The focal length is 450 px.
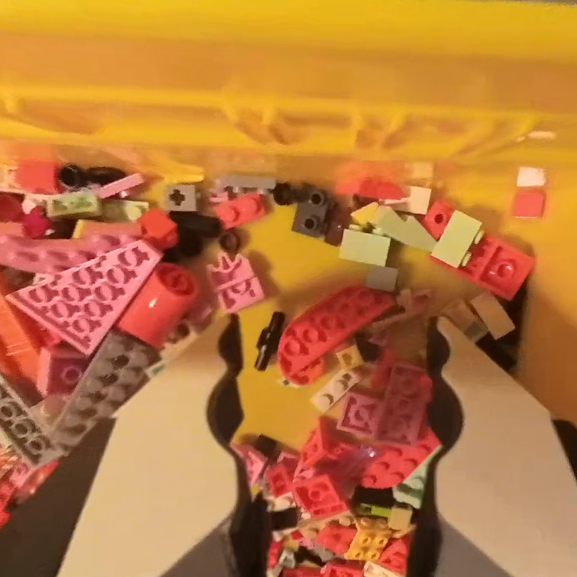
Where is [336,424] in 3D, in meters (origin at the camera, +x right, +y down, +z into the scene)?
(0.020, 0.057, 0.174)

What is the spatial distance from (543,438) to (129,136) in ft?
0.366

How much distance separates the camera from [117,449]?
0.277 ft

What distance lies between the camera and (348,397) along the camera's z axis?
168mm

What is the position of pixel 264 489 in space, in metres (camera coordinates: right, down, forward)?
(-0.010, 0.085, 0.176)

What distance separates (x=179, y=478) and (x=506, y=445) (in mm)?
61

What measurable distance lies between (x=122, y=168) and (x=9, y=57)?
0.272 feet

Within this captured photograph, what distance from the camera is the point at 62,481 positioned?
0.255 ft

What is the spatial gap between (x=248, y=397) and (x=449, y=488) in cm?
11.6

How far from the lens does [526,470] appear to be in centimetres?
7.1

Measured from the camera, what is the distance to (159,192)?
0.555 ft

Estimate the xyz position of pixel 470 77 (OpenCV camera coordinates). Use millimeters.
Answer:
(27, -30, 69)

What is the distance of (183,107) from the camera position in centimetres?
9.3

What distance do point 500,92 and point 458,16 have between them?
0.020 metres

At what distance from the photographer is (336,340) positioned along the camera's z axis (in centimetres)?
15.7

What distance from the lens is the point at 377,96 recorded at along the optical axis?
0.265 ft

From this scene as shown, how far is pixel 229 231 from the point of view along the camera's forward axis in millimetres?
164
